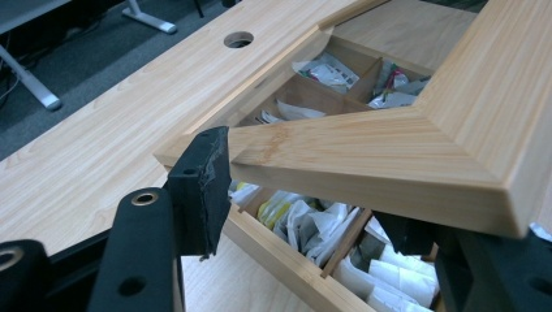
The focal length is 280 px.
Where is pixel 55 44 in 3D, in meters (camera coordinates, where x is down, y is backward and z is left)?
(-0.706, -1.770, 1.394)

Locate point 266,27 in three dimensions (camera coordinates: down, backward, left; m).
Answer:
(-0.219, -0.479, 0.017)

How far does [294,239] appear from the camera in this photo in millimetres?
199

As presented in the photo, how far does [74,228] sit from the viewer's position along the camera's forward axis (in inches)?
11.21

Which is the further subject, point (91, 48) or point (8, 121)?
point (91, 48)

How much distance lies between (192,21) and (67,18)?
794 mm

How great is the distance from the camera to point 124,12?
1909 millimetres

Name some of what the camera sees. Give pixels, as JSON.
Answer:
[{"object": "lid", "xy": [391, 150]}]

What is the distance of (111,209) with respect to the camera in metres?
0.29

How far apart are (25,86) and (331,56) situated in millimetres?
1921

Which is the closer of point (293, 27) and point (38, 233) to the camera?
point (38, 233)

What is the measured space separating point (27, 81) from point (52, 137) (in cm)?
160.5

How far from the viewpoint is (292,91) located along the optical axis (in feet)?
0.97

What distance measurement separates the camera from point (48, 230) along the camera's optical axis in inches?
11.25

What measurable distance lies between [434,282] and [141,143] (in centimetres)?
32.9

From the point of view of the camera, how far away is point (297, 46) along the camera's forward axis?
0.998 feet

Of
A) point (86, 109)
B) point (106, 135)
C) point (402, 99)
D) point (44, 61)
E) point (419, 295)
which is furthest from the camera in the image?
point (44, 61)

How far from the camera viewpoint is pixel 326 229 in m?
0.20
